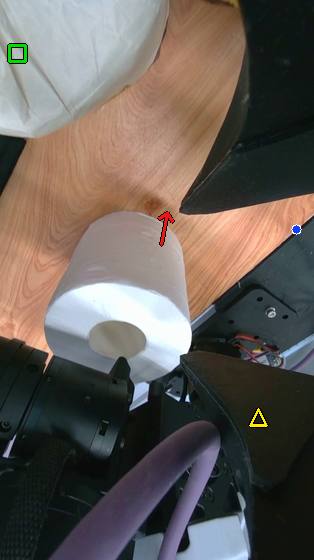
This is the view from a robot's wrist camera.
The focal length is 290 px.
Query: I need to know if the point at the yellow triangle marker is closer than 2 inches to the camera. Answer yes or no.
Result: No
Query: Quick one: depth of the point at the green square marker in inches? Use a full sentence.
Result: The z-distance from the camera to the point at the green square marker is 3.4 inches.
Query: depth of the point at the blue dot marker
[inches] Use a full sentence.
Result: Seen from the camera, the point at the blue dot marker lies at a depth of 9.7 inches.
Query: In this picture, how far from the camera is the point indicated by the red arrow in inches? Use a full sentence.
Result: The photo places the point indicated by the red arrow at a depth of 9.5 inches.
